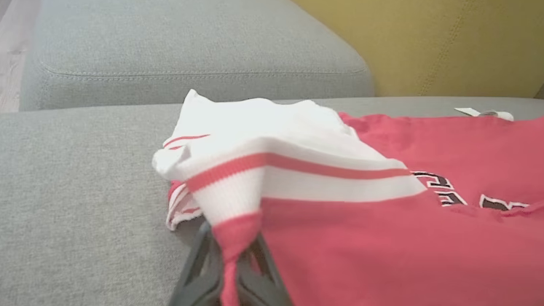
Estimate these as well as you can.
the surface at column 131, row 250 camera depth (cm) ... 18
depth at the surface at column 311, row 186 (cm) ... 12
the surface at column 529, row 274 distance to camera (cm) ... 16
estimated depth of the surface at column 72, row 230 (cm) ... 18
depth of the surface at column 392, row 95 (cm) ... 69
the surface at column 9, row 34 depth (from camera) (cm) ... 130
